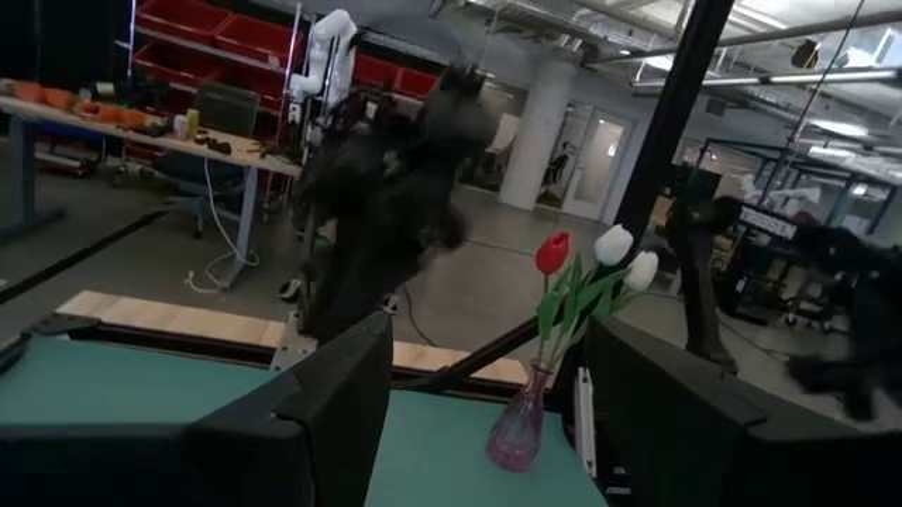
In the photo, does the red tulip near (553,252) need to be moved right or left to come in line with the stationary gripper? left
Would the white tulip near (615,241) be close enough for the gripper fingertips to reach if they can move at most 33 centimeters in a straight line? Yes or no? no
